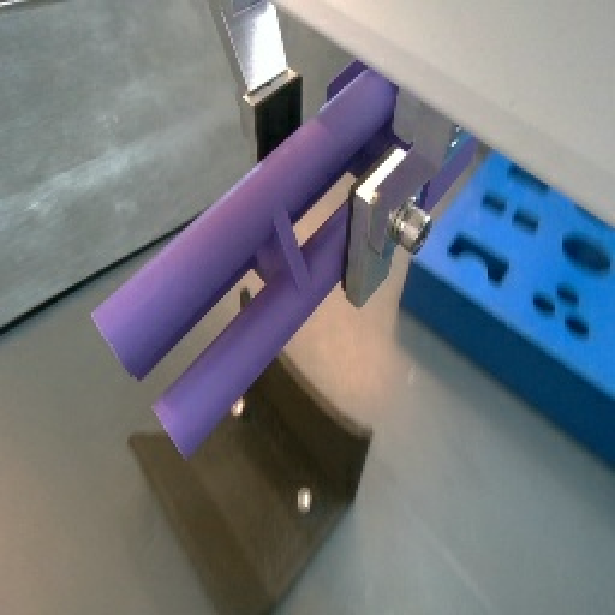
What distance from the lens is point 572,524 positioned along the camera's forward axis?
0.880ft

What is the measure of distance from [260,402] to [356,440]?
102 millimetres

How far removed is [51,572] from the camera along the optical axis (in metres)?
0.239

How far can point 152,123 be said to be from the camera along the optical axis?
1.351 feet

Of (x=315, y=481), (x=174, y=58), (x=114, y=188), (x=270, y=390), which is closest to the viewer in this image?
(x=315, y=481)

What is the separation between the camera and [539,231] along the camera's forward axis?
0.365m

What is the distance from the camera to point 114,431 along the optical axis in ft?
0.961

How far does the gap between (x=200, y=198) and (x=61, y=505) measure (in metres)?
0.268

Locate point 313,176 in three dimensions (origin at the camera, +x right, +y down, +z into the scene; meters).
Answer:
(0.004, -0.030, 0.116)

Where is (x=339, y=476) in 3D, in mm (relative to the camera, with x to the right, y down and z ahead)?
(28, 90, 264)

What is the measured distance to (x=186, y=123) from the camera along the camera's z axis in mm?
430

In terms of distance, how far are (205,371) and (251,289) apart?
277mm

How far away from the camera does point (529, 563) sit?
25.4cm

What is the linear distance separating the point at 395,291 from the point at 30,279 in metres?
0.352

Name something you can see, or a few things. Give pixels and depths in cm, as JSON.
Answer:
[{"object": "board", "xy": [529, 265], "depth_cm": 33.9}, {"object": "fixture", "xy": [265, 481], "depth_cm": 27.0}]

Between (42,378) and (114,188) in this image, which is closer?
(42,378)

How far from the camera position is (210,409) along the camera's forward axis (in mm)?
104

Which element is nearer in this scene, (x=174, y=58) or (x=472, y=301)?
(x=472, y=301)
